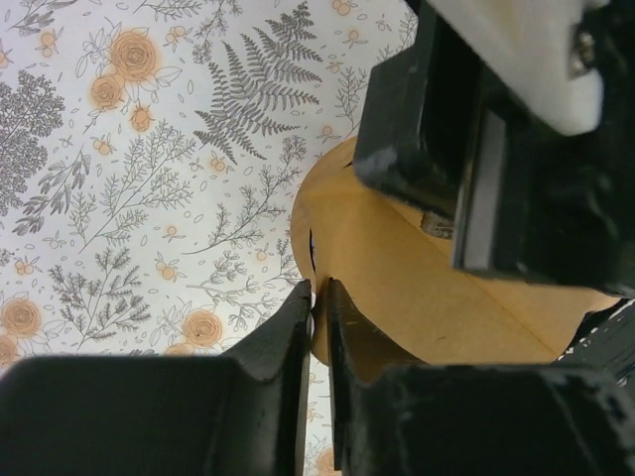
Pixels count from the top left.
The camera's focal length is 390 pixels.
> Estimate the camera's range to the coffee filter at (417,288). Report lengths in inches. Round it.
7 in
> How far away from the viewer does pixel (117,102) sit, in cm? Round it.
36 cm
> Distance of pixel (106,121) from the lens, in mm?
360 mm
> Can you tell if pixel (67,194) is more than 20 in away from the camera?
no
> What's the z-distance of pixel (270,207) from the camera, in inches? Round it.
15 in
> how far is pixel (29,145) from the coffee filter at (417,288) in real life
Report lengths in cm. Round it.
39 cm
